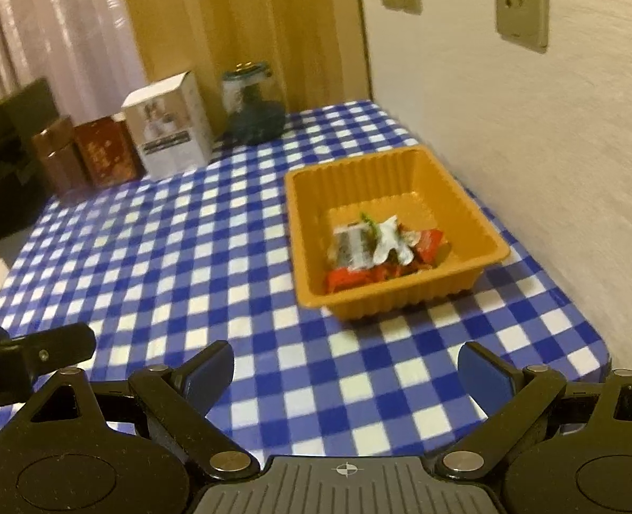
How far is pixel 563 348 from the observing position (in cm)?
33.2

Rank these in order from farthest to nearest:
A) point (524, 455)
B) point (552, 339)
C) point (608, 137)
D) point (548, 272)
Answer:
point (548, 272) > point (552, 339) > point (608, 137) > point (524, 455)

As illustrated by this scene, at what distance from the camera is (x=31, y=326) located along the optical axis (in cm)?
50.8

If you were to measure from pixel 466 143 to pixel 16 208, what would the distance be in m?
1.21

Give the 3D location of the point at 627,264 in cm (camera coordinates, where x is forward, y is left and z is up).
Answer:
(27.9, -27.9, -0.8)

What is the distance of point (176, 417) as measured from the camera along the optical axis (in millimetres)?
72

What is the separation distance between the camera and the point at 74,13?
122.8cm

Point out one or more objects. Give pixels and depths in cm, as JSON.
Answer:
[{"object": "orange plastic tray", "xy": [474, 212], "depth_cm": 41.8}]

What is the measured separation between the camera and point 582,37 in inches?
9.82

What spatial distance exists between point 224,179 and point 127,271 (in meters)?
0.26

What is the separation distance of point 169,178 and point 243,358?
1.706 ft

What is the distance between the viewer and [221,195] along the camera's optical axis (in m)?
0.69

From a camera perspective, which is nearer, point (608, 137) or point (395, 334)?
point (608, 137)

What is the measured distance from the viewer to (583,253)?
34.0 centimetres

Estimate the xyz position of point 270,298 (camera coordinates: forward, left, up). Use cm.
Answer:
(47.2, 5.5, -5.0)

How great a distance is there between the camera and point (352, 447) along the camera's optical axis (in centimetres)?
31.2

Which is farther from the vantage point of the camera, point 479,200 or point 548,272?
point 479,200

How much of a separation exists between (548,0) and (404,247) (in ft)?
1.00
